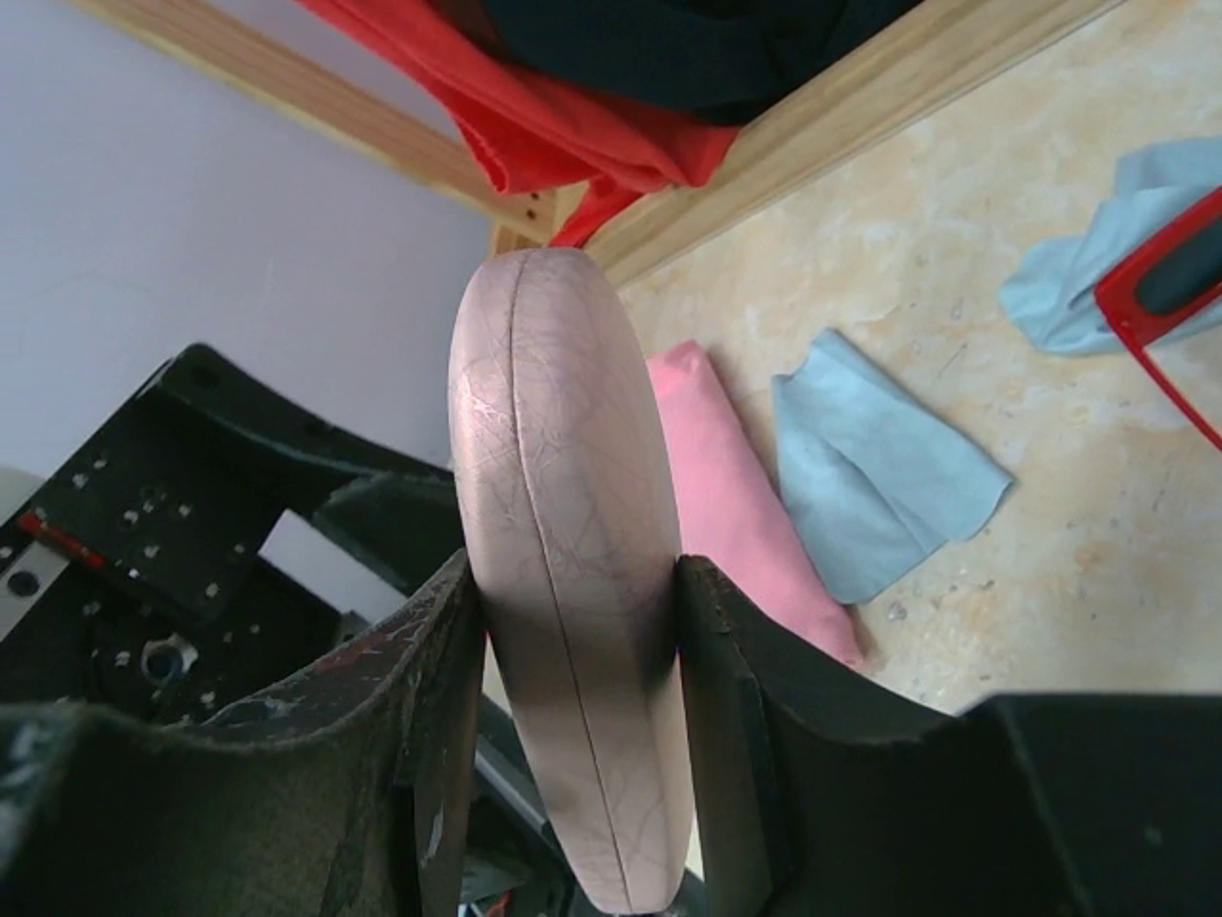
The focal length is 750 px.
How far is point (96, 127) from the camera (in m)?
0.60
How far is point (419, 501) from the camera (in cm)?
19.9
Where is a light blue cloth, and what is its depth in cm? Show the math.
Location: (884, 486)
Opposite edges: (802, 540), (919, 405)
Span in the image = √((919 − 802)² + (540 − 405)²) = 179 px
Physical span ≈ 8.8 cm
Depth = focal length × physical span / span in the image = 750 × 8.8 / 179 = 36.9 cm
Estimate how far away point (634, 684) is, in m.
0.12
